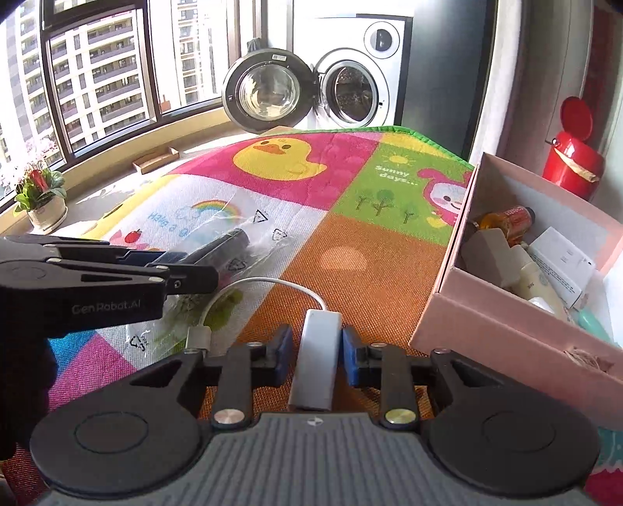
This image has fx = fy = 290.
Determine the distance from the surface at (80, 164) to the surface at (137, 329).
approximately 1.93 meters
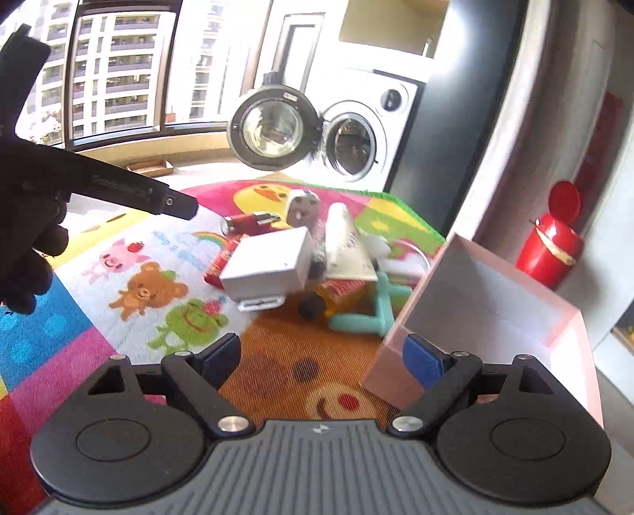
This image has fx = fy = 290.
Determine the distance from the surface at (183, 142) to the surface at (528, 309).
approximately 2.17 meters
